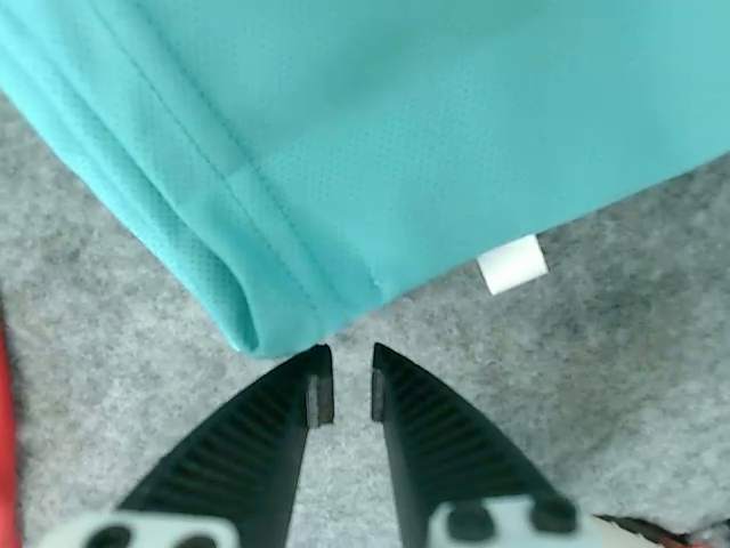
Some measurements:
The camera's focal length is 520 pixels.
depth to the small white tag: 13 cm
